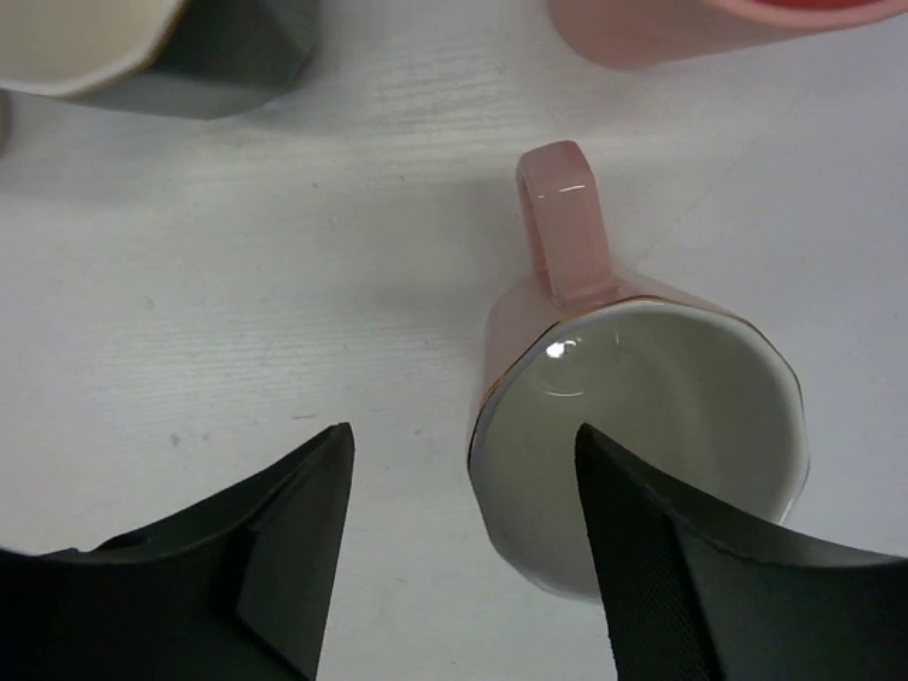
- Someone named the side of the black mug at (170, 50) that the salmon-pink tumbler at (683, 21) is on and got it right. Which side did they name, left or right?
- right
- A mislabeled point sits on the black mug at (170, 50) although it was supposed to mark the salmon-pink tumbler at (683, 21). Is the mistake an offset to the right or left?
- left
